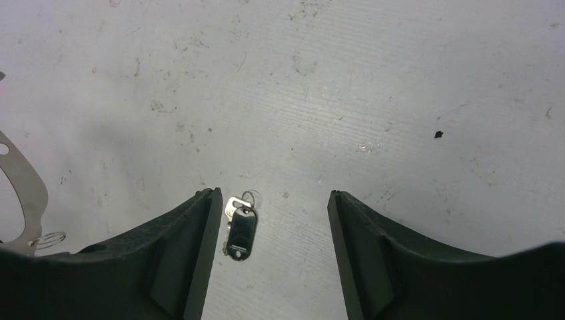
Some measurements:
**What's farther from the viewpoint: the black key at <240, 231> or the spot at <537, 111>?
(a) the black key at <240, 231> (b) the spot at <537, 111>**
a

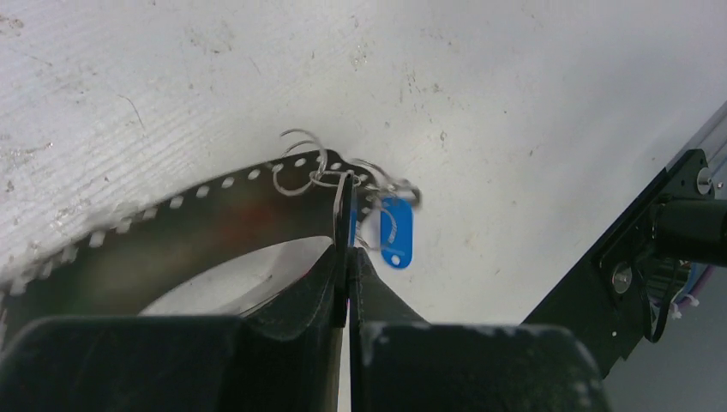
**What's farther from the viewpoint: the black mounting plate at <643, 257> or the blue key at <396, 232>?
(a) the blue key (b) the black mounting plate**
b

